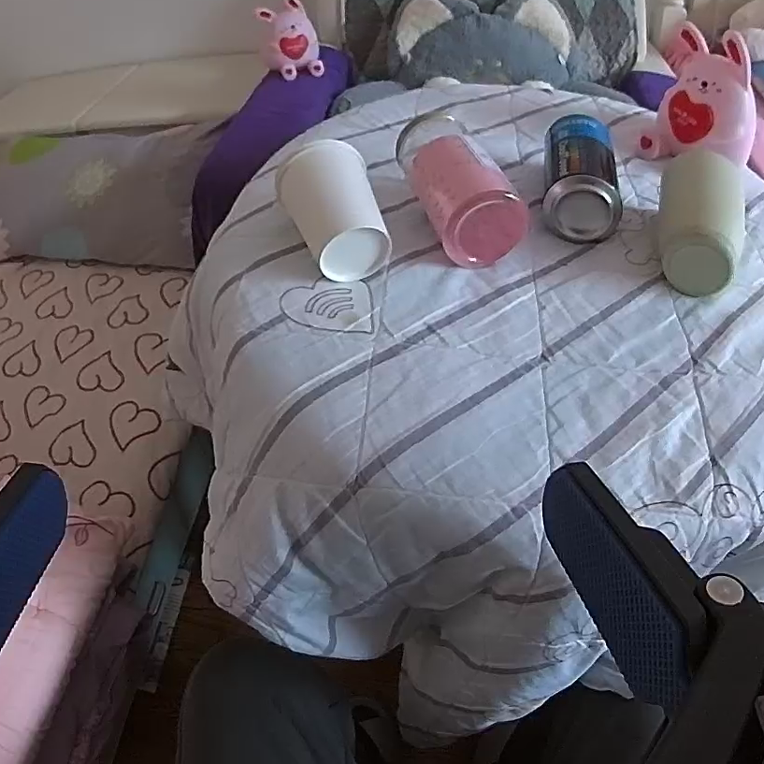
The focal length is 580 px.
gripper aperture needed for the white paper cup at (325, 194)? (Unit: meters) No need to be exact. 0.06 meters or so.
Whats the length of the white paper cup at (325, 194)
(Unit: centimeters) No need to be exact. I make the white paper cup at (325, 194) about 11 centimeters.
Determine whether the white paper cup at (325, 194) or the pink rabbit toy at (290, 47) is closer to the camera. The nearer one is the white paper cup.
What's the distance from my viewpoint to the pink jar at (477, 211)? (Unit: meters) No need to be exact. Close to 0.37 meters.
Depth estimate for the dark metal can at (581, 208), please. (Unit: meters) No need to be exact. The camera is 0.40 meters from the dark metal can at (581, 208).
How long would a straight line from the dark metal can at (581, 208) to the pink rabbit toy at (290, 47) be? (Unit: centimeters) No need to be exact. 81 centimeters or so.
